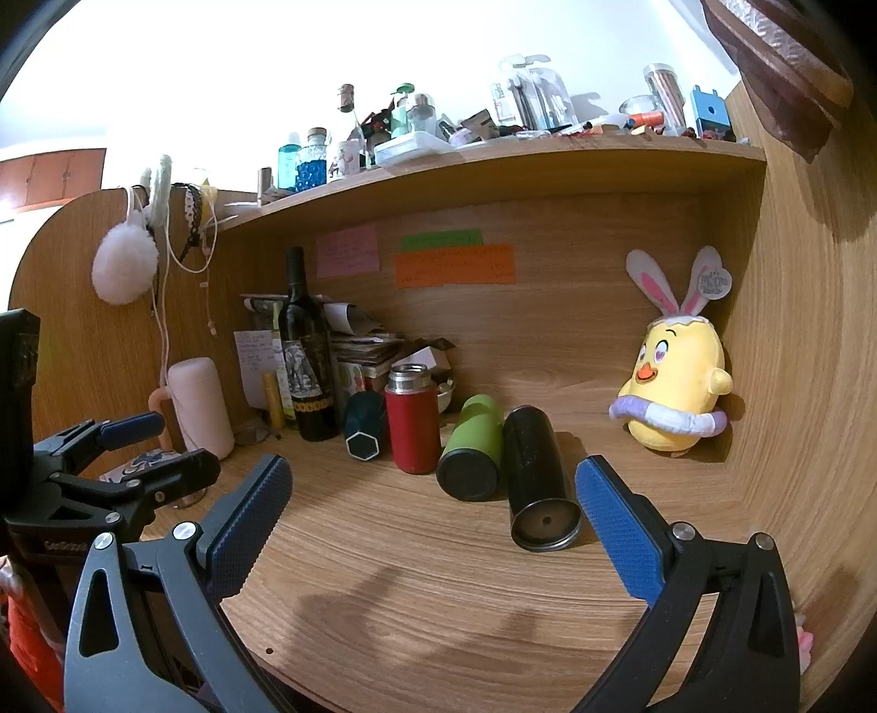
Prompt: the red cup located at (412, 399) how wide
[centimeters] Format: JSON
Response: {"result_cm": 5.9}

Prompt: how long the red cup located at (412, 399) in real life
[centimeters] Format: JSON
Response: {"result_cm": 13.3}

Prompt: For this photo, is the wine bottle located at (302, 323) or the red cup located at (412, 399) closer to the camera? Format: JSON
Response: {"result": "red cup"}

